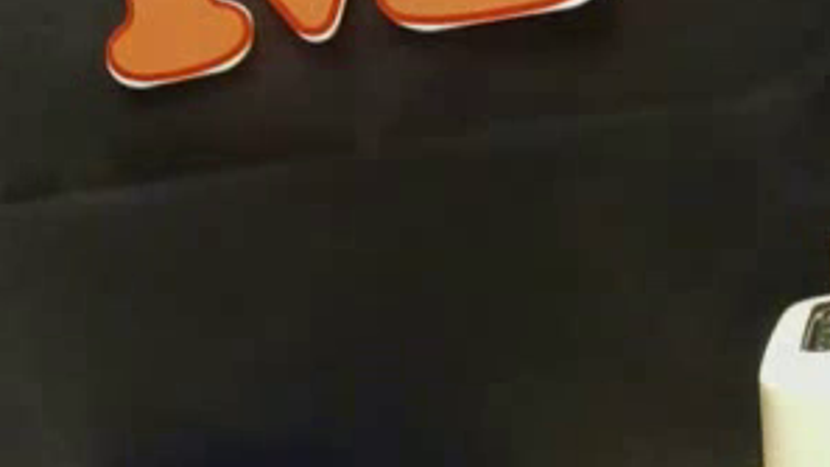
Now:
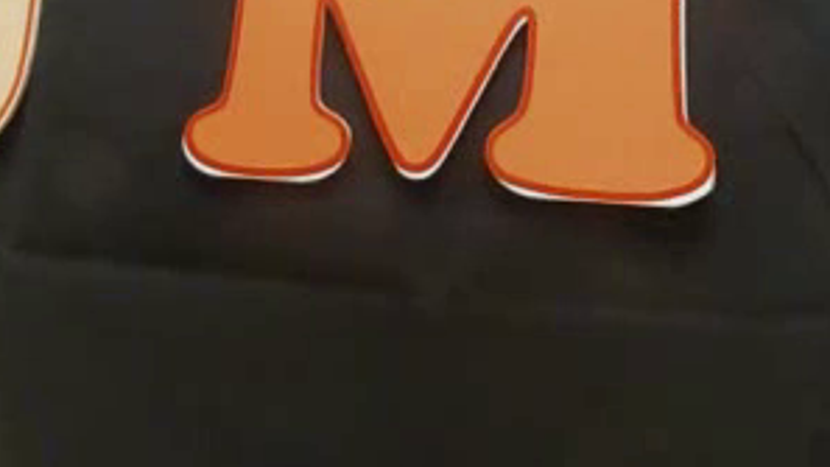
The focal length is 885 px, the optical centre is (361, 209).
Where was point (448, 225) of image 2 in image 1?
[368, 76]
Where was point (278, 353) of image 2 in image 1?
[250, 239]
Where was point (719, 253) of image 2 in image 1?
[639, 42]
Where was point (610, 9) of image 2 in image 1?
out of view
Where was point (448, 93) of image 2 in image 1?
out of view
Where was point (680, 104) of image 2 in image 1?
out of view
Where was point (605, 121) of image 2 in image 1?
out of view
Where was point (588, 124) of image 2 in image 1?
out of view
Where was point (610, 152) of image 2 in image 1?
out of view
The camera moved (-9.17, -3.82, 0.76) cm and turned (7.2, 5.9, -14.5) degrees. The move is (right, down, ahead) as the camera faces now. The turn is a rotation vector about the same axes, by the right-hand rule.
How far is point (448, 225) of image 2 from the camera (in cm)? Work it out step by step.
Match in image 1: (368, 76)
Lens distortion: too large to triangulate
Depth by eye ≈ 54.3 cm
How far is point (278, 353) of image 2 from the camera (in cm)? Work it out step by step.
Match in image 1: (250, 239)
Lens distortion: too large to triangulate
Depth by eye ≈ 56.1 cm
